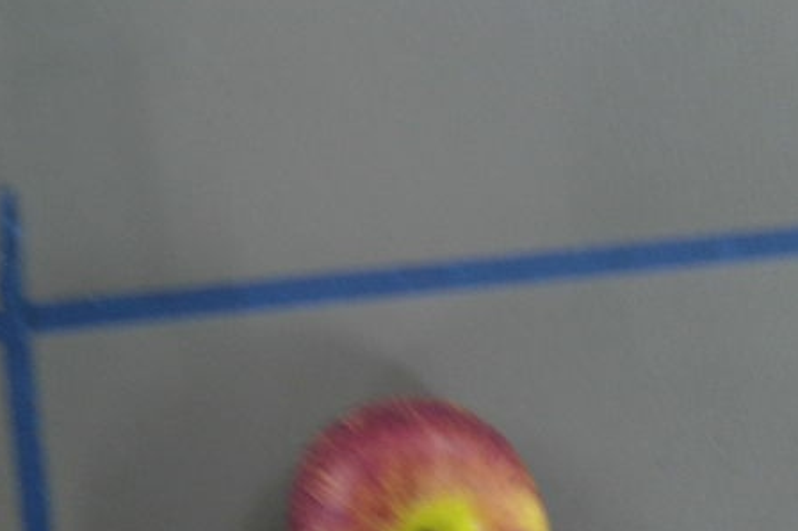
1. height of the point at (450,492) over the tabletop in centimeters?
It's 4.4 cm up.
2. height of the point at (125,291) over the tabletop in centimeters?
It's 0.0 cm up.
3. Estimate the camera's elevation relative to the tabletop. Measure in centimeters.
It's 25.1 cm up.
